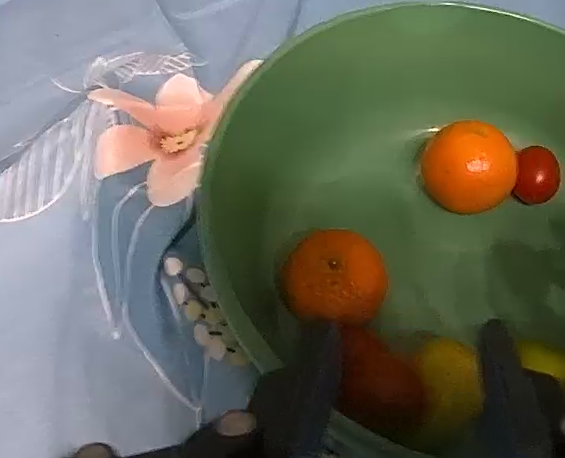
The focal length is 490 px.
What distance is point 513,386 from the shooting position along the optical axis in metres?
0.080

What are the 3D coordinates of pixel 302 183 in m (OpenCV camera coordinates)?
(0.009, -0.020, 0.217)

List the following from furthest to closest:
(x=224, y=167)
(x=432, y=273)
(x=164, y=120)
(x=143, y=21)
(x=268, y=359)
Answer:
(x=143, y=21) > (x=164, y=120) > (x=432, y=273) > (x=224, y=167) > (x=268, y=359)

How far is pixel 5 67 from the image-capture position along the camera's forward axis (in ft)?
1.015

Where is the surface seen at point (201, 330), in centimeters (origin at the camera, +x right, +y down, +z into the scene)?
(-3.1, 3.7, 17.6)

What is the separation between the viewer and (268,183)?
7.68 inches

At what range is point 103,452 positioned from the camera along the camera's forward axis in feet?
0.251

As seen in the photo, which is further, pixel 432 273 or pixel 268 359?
pixel 432 273

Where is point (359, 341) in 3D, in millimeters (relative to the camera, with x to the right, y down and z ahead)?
(26, 39, 167)

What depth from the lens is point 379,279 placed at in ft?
0.608

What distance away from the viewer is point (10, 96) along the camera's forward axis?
289 mm

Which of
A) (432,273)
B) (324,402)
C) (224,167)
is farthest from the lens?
(432,273)

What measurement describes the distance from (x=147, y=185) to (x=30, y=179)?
7.2 cm

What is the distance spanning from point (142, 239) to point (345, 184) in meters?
0.097

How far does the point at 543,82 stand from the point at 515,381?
184 millimetres

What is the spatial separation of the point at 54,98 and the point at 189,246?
16.8 cm

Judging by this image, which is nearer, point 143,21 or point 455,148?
point 455,148

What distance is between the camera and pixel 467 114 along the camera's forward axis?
23.4 cm

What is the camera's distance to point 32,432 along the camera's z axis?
18.5 cm

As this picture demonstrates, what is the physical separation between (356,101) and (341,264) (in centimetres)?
8.3

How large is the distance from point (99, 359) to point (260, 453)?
5.84 inches

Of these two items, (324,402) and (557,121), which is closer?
(324,402)

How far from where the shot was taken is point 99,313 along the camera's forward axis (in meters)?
0.212
